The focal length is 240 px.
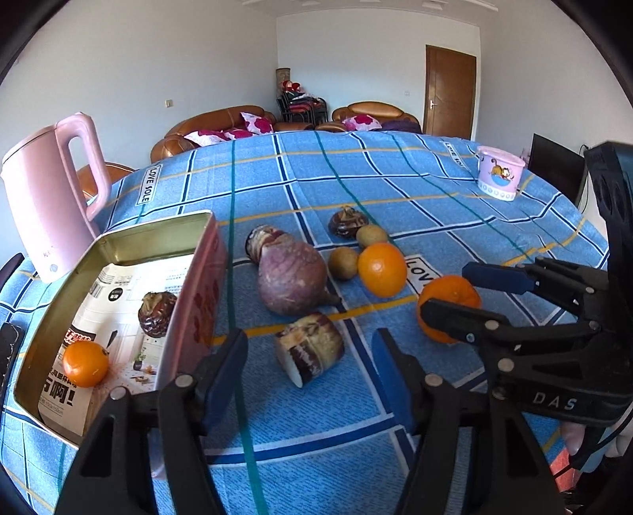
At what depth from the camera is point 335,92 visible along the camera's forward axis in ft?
10.763

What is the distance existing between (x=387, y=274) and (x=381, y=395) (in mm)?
78

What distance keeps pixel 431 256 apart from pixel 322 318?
0.460 ft

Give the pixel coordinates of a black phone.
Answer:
(5, 349)

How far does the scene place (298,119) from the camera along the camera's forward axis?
330.8 cm

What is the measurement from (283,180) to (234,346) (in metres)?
0.288

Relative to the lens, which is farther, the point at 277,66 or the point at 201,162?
the point at 277,66

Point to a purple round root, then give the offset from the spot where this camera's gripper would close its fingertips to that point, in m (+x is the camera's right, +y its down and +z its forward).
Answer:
[292,277], offset (-0.009, -0.031, 0.007)

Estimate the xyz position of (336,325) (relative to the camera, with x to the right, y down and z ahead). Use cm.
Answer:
(1.7, 3.6, 15.7)

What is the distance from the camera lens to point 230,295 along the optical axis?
0.593 feet

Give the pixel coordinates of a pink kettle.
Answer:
[47,197]

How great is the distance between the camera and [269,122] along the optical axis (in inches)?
109.34

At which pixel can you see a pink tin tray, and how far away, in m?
[197, 285], 0.137 m

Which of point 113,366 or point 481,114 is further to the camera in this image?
point 481,114

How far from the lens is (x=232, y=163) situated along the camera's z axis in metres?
0.355

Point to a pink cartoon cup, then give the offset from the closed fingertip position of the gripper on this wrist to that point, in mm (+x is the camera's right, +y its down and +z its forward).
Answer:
(499, 172), offset (336, -209, 172)

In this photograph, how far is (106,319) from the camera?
156mm

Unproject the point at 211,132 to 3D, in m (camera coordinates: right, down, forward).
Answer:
(-0.962, -1.355, 1.951)

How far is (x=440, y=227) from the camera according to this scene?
0.244 metres

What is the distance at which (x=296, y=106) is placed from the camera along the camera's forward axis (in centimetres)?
317.8

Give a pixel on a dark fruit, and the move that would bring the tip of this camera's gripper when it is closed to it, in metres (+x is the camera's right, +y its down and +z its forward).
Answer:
(156, 307), offset (-0.104, -0.010, 0.010)

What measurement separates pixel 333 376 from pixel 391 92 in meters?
4.348

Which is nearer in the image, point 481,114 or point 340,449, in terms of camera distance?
point 340,449
